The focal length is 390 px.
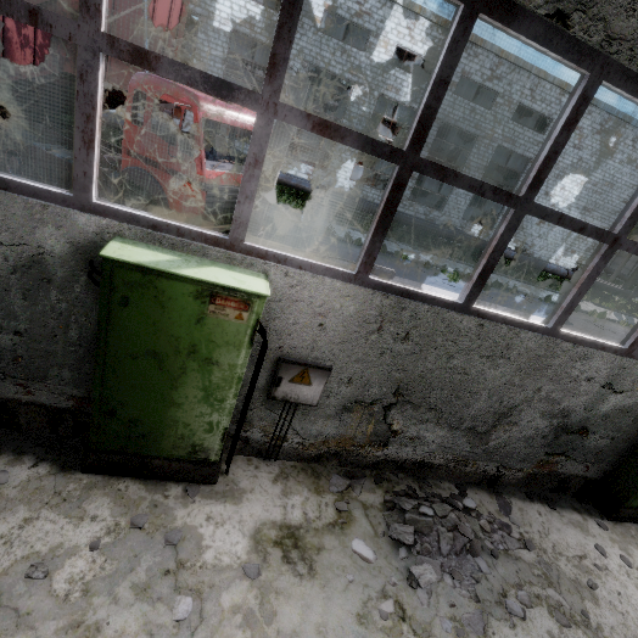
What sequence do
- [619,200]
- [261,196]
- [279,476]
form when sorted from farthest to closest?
[619,200], [261,196], [279,476]

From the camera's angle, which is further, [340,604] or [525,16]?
[340,604]

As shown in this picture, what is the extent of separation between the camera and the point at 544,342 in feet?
15.9

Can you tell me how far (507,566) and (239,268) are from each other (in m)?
4.88

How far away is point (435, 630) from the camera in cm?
374

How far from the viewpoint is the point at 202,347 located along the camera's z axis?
3565 mm

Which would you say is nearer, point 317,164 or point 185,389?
point 185,389

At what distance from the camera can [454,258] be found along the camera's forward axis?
2398 cm

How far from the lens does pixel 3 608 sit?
2811 mm

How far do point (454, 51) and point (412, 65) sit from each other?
39676mm

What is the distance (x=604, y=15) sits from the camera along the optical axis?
10.9 feet

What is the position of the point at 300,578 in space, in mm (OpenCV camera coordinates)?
(-192, 2633, 3753)

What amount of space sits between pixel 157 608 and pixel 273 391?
7.38ft

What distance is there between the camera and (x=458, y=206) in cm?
2888

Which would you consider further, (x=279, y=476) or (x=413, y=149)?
(x=279, y=476)

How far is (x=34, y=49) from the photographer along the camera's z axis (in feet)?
28.8

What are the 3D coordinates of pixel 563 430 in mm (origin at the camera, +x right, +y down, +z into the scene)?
(3619, 1671, 5724)

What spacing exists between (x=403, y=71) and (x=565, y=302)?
24.5 m

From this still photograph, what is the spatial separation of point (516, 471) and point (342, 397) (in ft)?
11.3

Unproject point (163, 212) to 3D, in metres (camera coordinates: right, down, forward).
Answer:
(-3.35, -2.26, 8.53)

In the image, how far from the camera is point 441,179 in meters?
3.74

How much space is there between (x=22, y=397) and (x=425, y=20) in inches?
1094

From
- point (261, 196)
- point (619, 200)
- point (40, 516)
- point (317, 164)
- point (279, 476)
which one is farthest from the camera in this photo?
point (619, 200)
